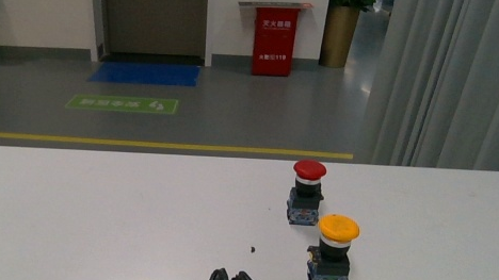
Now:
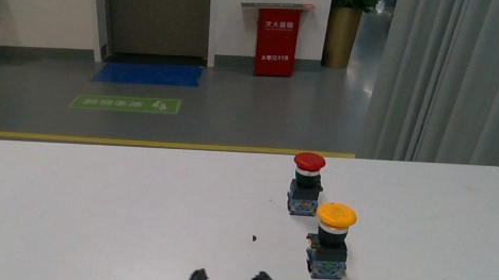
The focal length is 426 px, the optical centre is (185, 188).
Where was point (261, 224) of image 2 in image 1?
[260, 234]
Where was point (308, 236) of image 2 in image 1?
[309, 249]
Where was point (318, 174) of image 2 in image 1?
[318, 182]
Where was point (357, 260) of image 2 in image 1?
[360, 273]
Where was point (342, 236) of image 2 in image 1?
[345, 250]
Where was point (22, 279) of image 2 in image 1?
out of view
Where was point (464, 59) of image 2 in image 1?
[464, 59]
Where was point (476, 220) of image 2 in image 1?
[480, 229]
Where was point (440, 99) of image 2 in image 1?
[440, 100]
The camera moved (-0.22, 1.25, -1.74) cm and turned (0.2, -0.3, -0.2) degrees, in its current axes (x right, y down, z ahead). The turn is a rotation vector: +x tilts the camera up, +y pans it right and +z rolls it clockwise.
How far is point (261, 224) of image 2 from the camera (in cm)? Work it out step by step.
Match in image 1: (260, 234)
Lens distortion: small
Without the rotation = (260, 234) rotated by (-0.2, 0.3, 0.2) degrees = (262, 236)
Shift in y = 236 - 224 = 12 px
Pixels from centre = 236 - 188 = 48 px
Depth = (focal length * move down - pixels from centre * move ahead) / shift = (426 * 1.25 - 48 * (-1.74)) / 12 = (532.5 - (-83.52)) / 12 = 616.02 / 12 = 51.3 cm
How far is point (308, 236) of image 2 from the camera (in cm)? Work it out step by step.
Match in image 1: (309, 249)
Lens distortion: small
Without the rotation = (309, 249) rotated by (-0.2, 0.3, 0.2) degrees = (311, 251)
Shift in y = 251 - 236 = 15 px
Pixels from centre = 251 - 188 = 63 px
Depth = (focal length * move down - pixels from centre * move ahead) / shift = (426 * 1.25 - 63 * (-1.74)) / 15 = (532.5 - (-109.62)) / 15 = 642.12 / 15 = 42.8 cm
